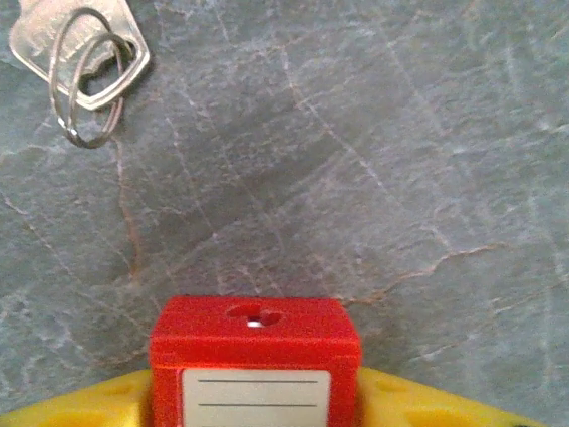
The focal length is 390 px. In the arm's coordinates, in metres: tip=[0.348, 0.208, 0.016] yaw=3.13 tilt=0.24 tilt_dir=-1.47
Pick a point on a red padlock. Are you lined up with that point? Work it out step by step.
Red padlock: at (255, 393)
Where the gripper would land: (255, 385)
Gap right in the picture ~ 0.000 m
Gap up in the picture ~ 0.011 m (as if seen from straight overhead; perspective puts the point's pixel below the landing spot)
Picture right, in the arm's axes = (cos(yaw), sin(yaw)) = (cos(3.13), sin(3.13)) = (-1.000, 0.012)
Picture up, in the arm's axes = (-sin(yaw), cos(yaw)) = (-0.012, -1.000)
Move = gap right * picture right + gap up * picture up = 0.000 * (-1.000, 0.012) + 0.011 * (-0.012, -1.000) = (0.000, -0.011) m
New position = tip + move = (0.348, 0.208) + (0.000, -0.011) = (0.348, 0.197) m
Length of the move = sqrt(0.000**2 + (-0.011)**2) = 0.011 m
Lined up (within 0.02 m)? 0.011 < 0.02, so yes
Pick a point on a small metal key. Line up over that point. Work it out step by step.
Small metal key: at (80, 45)
Where the gripper would land: (255, 385)
Gap right in the picture ~ -0.034 m
Gap up in the picture ~ 0.075 m
Picture right, in the arm's axes = (cos(yaw), sin(yaw)) = (cos(3.13), sin(3.13)) = (-1.000, 0.012)
Picture up, in the arm's axes = (-sin(yaw), cos(yaw)) = (-0.012, -1.000)
Move = gap right * picture right + gap up * picture up = -0.034 * (-1.000, 0.012) + 0.075 * (-0.012, -1.000) = (0.033, -0.075) m
New position = tip + move = (0.348, 0.208) + (0.033, -0.075) = (0.381, 0.133) m
Length of the move = sqrt(0.033**2 + (-0.075)**2) = 0.082 m
Lined up before moving (within 0.02 m)? 0.082 >= 0.02, so no
